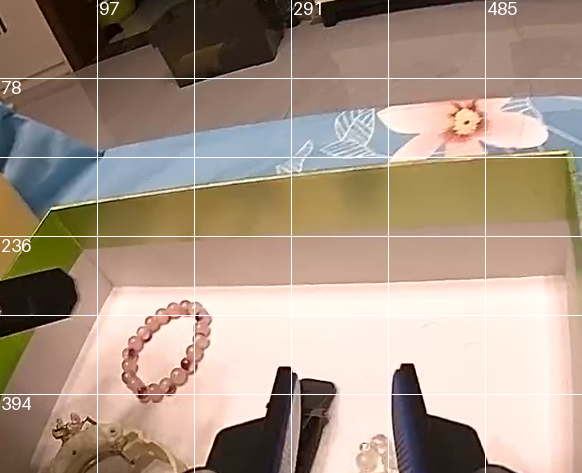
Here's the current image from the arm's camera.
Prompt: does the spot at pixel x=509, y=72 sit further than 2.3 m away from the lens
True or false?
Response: false

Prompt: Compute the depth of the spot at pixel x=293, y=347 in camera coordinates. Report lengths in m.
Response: about 0.249 m

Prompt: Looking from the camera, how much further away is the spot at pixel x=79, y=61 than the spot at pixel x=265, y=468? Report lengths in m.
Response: about 2.389 m

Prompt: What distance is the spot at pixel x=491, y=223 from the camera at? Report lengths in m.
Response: about 0.208 m

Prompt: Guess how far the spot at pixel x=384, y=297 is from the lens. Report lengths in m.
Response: about 0.249 m

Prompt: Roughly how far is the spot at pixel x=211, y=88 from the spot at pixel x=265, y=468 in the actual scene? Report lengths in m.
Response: about 1.661 m

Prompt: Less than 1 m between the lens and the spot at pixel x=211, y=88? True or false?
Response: false

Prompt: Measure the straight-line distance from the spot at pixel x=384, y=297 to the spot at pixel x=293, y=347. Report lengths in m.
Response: about 0.050 m

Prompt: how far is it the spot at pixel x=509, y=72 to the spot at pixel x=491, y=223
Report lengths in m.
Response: about 1.132 m

